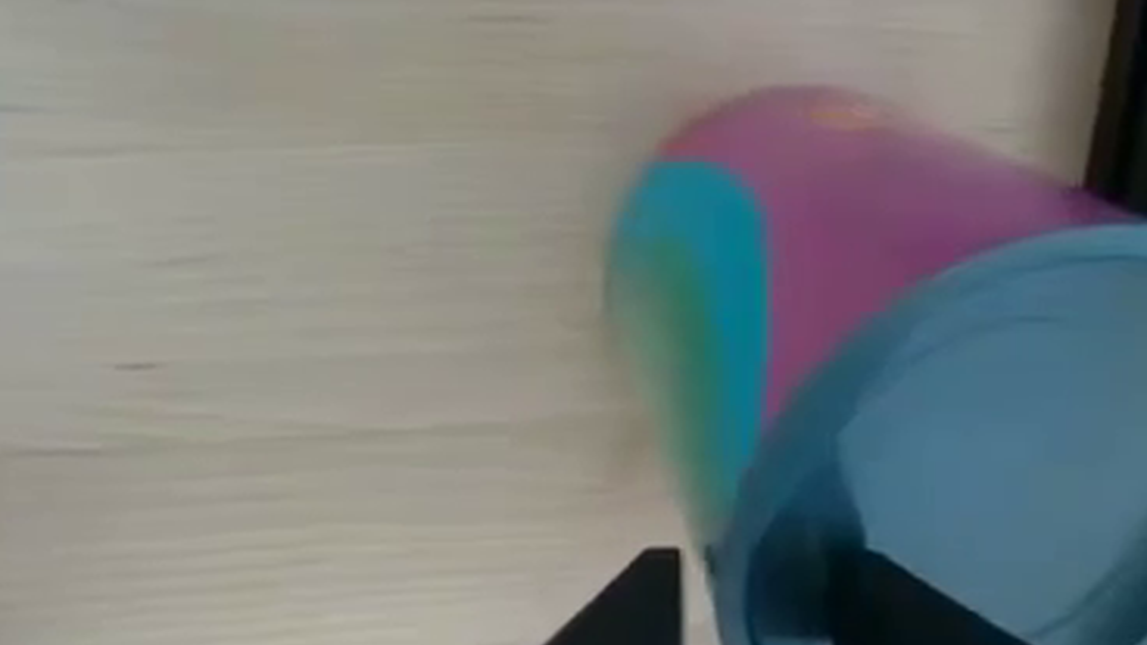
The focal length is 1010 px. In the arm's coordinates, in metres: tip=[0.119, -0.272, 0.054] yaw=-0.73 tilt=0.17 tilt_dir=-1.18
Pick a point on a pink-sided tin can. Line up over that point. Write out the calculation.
Pink-sided tin can: pixel (1008, 456)
Going straight down, the gripper lands at: (774, 588)
Gap right in the picture ≈ 0.027 m
Gap up in the picture ≈ 0.012 m
Picture right, in the arm's axes = (cos(yaw), sin(yaw)) = (cos(-0.73), sin(-0.73)) = (0.745, -0.667)
Picture up, in the arm's axes = (-sin(yaw), cos(yaw)) = (0.667, 0.745)
Move = gap right * picture right + gap up * picture up = 0.027 * (0.745, -0.667) + 0.012 * (0.667, 0.745) = (0.028, -0.009) m
Goal = tip + move = (0.119, -0.272) + (0.028, -0.009) = (0.147, -0.281) m
Distance to move = sqrt(0.028^2 + (-0.009)^2) = 0.029 m
Lined up before moving (within 0.02 m)? 0.029 >= 0.02, so no
